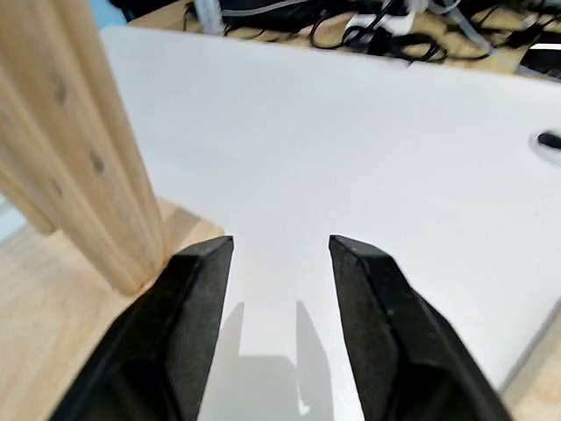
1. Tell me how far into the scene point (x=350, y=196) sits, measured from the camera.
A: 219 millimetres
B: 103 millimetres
A
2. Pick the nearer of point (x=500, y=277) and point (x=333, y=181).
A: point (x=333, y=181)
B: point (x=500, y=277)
B
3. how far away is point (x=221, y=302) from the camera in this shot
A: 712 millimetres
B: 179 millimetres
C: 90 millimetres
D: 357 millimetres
C
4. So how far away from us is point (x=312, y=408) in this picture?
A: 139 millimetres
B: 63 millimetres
A
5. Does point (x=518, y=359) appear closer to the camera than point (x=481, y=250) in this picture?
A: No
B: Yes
B
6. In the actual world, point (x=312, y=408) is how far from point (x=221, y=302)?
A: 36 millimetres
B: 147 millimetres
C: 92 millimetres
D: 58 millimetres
C
